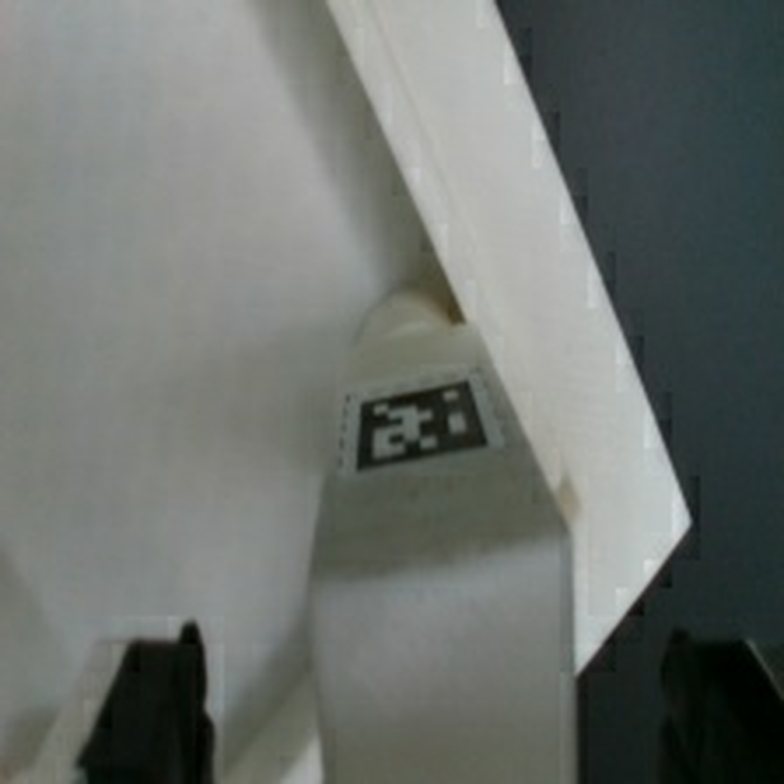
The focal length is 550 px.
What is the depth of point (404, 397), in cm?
10.1
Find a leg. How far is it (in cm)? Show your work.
Location: (439, 526)
Endpoints: (320, 537), (568, 537)
Size in pixels = 568 - 320 = 248 px
Actual size ~ 3.0 cm
Depth = focal length * actual size / size in pixels = 550 * 3.0 / 248 = 6.7 cm
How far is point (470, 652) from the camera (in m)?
0.064
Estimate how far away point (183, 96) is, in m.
0.135
